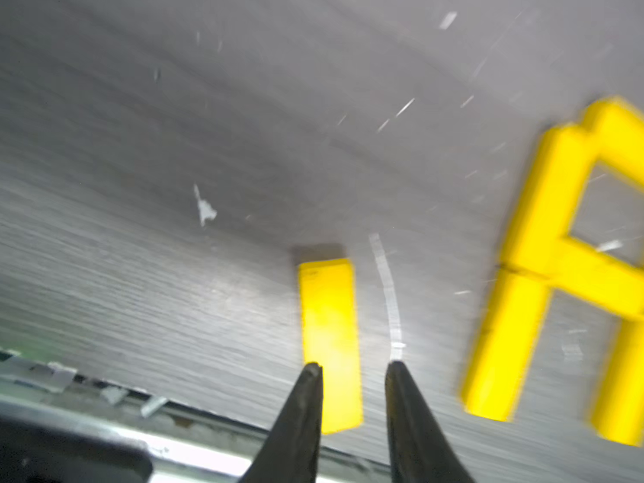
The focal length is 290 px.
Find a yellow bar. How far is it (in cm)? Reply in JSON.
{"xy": [326, 278], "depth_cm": 15.0}
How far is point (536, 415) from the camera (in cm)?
20.7
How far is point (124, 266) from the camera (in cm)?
14.6
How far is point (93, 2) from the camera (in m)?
0.135
